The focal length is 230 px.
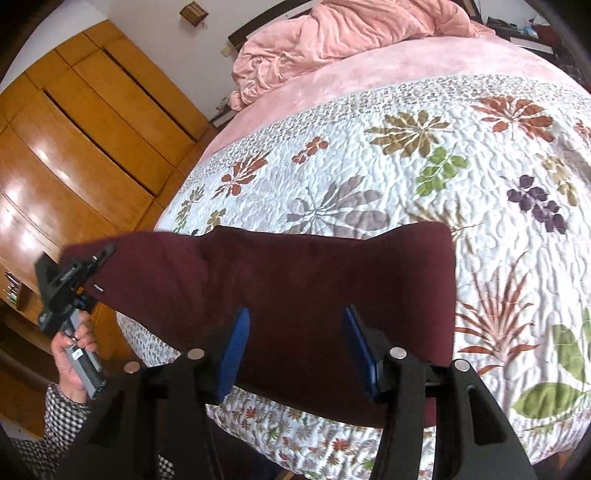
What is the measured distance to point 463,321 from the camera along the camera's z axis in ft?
0.47

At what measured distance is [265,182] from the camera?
421 millimetres

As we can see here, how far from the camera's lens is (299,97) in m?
0.68

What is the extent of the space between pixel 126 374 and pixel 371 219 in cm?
25.7

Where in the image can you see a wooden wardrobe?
(74, 129)

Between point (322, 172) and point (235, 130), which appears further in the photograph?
point (235, 130)

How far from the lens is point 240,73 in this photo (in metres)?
1.01

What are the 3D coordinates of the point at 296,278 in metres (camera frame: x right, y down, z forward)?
(0.001, 0.028, 0.239)

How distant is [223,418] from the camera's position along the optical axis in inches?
8.02

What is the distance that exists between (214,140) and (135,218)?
102.5 cm

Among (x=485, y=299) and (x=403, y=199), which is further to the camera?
(x=403, y=199)

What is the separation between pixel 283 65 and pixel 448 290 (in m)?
1.28

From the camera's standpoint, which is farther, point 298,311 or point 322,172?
point 322,172

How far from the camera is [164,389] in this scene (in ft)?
0.20

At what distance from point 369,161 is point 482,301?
24.3 cm

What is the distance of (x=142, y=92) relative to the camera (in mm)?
1385

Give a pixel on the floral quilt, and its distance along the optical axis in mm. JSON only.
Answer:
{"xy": [461, 166], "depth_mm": 212}

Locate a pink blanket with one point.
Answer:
[332, 33]

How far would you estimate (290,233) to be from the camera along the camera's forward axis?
30.8cm

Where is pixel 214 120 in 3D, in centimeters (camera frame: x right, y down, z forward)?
(-73.3, -118.9, 170.7)
